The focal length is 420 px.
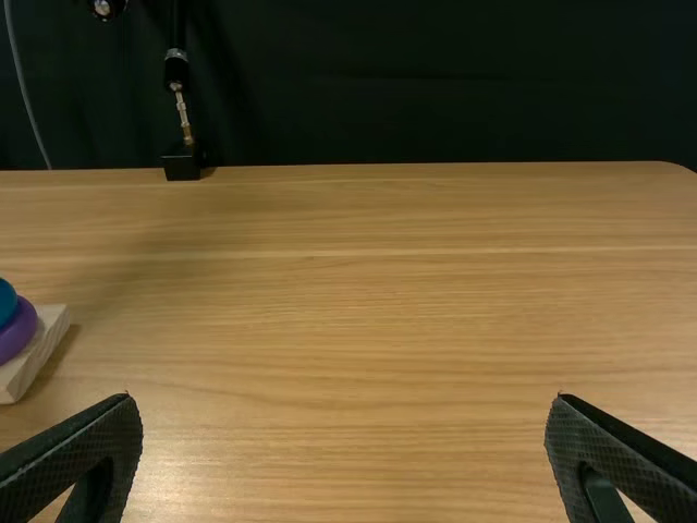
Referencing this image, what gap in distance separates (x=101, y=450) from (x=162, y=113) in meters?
0.691

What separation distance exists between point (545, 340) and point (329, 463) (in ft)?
0.608

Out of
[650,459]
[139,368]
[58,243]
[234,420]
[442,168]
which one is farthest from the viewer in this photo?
[442,168]

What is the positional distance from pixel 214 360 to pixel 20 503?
0.251m

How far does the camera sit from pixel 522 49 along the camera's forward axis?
605 millimetres

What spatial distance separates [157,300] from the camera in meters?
0.365

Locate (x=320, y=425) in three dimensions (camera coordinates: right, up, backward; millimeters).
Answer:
(-13, -100, -261)

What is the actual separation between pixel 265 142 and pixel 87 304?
42.0cm

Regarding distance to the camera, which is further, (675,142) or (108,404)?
(675,142)

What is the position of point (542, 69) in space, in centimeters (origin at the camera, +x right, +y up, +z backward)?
(29.6, 28.6, -61.6)

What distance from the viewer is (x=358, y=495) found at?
0.225 meters

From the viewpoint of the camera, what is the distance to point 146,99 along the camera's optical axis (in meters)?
0.660

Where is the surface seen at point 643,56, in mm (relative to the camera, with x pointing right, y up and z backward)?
(433, 298, -601)

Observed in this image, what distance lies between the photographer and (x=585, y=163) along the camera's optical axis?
0.597 metres

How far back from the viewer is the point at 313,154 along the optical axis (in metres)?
0.702

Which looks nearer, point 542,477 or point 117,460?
point 117,460

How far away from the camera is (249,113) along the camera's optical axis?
67.2 cm

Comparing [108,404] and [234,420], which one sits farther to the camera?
[234,420]

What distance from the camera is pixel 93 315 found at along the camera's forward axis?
1.150 ft

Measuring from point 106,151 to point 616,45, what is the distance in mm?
810

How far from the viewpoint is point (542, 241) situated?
431 millimetres

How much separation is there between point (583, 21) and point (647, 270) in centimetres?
40.1

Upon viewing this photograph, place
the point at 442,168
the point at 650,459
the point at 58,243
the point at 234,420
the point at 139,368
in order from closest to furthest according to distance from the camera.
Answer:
the point at 650,459 → the point at 234,420 → the point at 139,368 → the point at 58,243 → the point at 442,168
